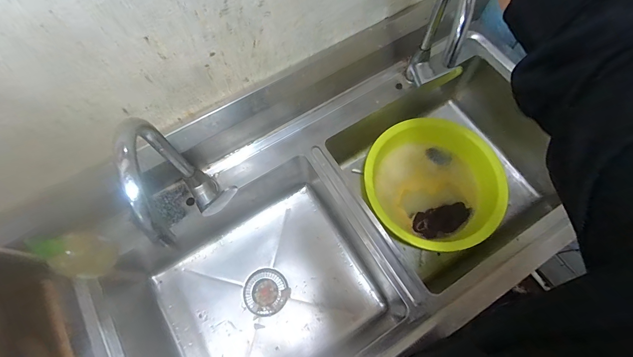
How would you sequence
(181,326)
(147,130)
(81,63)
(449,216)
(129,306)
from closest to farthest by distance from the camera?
(81,63) → (147,130) → (129,306) → (181,326) → (449,216)

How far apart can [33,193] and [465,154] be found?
950mm

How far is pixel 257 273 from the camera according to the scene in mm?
839

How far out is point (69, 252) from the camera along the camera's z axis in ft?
1.825

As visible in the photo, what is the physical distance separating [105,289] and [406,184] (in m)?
0.769

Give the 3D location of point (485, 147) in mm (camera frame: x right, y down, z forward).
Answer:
(455, -82, 821)

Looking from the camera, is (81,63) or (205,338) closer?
(81,63)

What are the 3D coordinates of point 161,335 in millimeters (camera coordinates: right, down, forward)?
(-340, 345, 674)

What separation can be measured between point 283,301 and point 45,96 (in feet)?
2.172

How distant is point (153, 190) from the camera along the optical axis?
25.56 inches

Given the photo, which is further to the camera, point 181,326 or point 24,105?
point 181,326

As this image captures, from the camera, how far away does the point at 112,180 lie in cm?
59.5

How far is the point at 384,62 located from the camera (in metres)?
0.779

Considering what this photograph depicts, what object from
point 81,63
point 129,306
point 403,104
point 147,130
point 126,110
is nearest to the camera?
point 81,63

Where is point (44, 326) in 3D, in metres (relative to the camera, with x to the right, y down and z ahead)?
(-0.627, 0.343, 0.708)

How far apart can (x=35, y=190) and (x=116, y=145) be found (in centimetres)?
13.8

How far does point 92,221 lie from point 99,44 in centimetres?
34.2

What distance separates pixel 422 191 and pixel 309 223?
1.135 ft

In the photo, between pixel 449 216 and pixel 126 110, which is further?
pixel 449 216

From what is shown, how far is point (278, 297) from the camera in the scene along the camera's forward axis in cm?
82.4

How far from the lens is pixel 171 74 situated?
511 mm

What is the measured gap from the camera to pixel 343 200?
0.667 m
